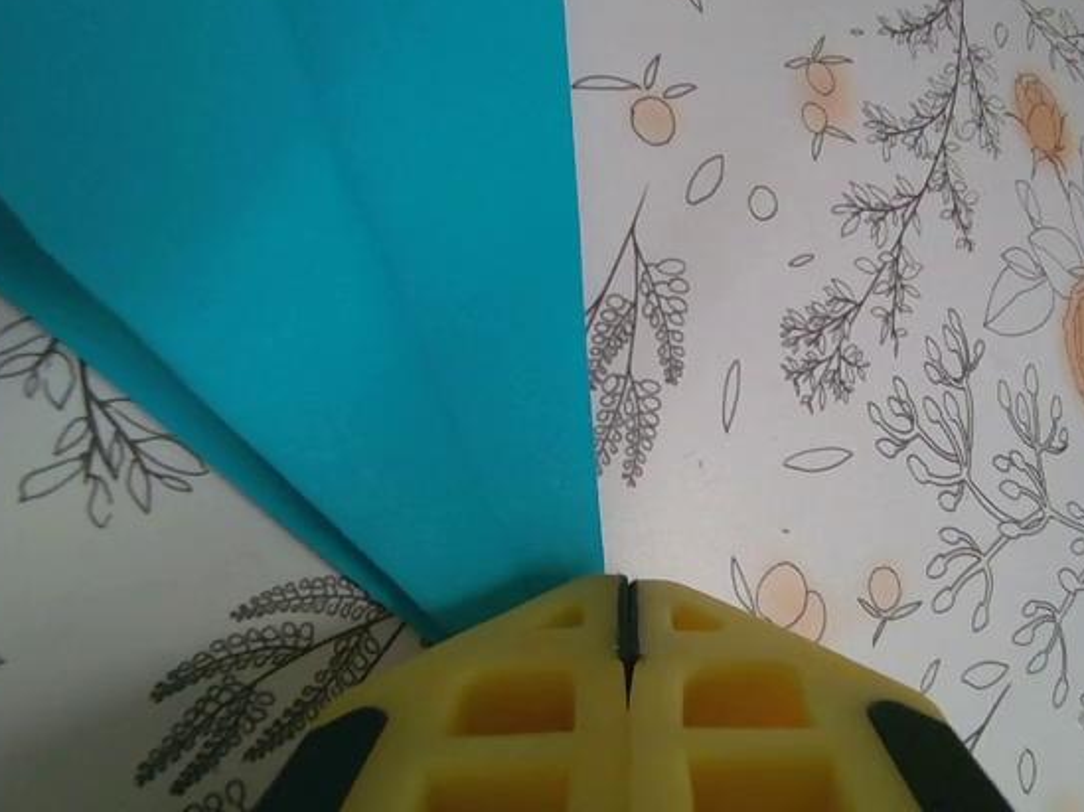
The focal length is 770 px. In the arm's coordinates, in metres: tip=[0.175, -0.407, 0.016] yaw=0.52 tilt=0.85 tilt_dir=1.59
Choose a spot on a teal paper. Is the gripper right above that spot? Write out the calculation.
Teal paper: at (273, 99)
Spot straight below the gripper: (608, 618)
Error right in the picture ≈ -0.046 m
Error up in the picture ≈ 0.059 m
Picture right, in the arm's axes = (cos(yaw), sin(yaw)) = (cos(0.52), sin(0.52)) = (0.868, 0.497)
Picture up, in the arm's axes = (-sin(yaw), cos(yaw)) = (-0.497, 0.868)
Move = error right * picture right + error up * picture up = -0.046 * (0.868, 0.497) + 0.059 * (-0.497, 0.868) = (-0.069, 0.028) m
Goal = tip + move = (0.175, -0.407) + (-0.069, 0.028) = (0.106, -0.379) m
Length of the move = sqrt((-0.069)^2 + 0.028^2) = 0.074 m
Lined up (within 0.02 m)? 0.074 >= 0.02, so no
